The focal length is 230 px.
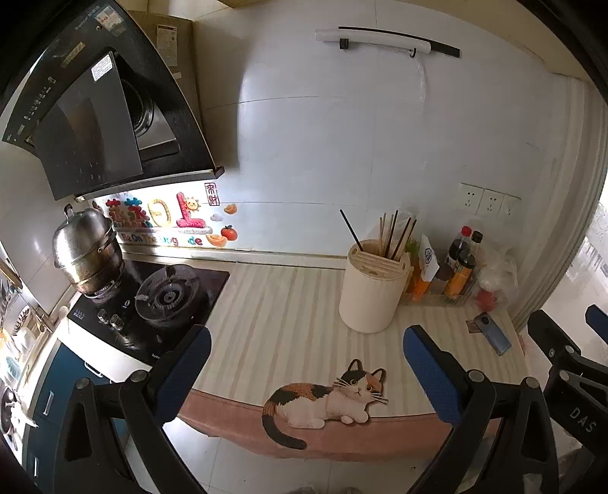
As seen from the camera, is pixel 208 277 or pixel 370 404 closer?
pixel 370 404

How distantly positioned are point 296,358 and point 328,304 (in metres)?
0.190

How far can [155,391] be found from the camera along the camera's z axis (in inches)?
2.47

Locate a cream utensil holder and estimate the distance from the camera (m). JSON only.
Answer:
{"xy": [374, 290], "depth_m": 0.471}

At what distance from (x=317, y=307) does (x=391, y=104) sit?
0.565m

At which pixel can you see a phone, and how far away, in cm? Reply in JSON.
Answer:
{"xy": [494, 336], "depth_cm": 50.7}

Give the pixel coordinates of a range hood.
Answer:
(95,114)

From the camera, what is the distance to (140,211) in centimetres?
72.0

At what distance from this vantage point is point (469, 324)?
1.839 feet

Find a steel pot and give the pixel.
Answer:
(87, 250)

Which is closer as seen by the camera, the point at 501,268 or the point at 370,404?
the point at 370,404

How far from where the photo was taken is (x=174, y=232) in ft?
2.527

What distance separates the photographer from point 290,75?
41.2cm

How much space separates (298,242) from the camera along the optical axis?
732mm

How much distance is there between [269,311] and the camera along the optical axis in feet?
2.088

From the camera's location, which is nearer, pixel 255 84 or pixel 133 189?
pixel 255 84

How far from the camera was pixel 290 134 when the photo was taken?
0.515 metres

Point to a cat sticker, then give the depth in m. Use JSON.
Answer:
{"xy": [326, 402], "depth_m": 0.436}

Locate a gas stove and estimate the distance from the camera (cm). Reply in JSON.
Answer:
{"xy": [159, 300], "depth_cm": 62.7}

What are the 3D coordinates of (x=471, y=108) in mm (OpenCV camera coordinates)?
(409, -375, 380)

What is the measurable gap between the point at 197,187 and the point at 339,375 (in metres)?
0.657

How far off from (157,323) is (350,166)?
2.231 feet

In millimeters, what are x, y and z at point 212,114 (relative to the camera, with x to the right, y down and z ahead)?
(-244, -376, 484)
